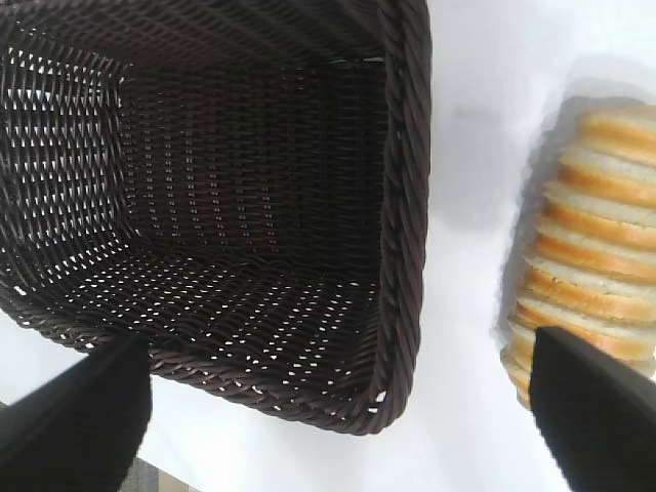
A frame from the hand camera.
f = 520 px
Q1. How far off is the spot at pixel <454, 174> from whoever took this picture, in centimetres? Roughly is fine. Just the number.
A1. 33

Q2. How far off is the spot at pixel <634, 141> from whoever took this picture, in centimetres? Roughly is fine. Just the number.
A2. 26

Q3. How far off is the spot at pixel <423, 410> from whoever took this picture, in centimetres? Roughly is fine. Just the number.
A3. 35

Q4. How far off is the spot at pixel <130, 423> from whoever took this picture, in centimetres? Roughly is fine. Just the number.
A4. 11

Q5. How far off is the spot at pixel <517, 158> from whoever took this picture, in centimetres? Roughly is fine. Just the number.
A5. 31

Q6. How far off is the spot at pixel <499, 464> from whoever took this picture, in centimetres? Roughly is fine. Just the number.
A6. 33

